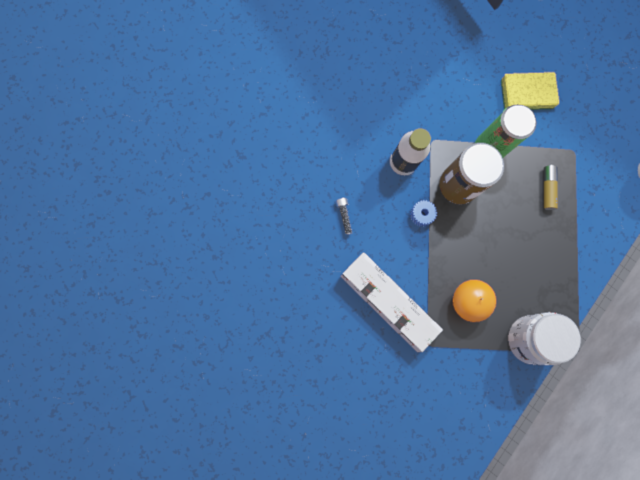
**Estimate the camera's range to the gear at column 426, row 210.**
about 104.8 cm

**Can you tell me which is farther away, the spot at column 537, row 139 or the can at column 471, row 173?**
the spot at column 537, row 139

**Which of the spot at column 584, row 463 or the box at column 391, row 303 is the shorter distance from the camera?**
the box at column 391, row 303

